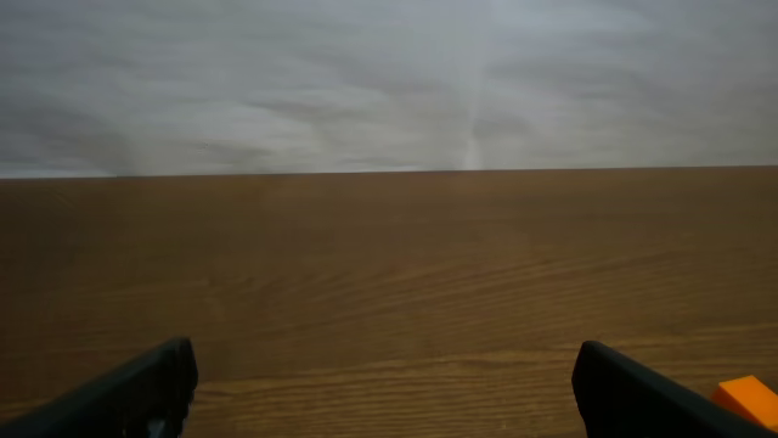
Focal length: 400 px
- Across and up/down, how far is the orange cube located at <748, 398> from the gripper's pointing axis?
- 7.8 inches right / 4.4 inches down.
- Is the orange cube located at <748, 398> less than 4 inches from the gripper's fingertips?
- No.
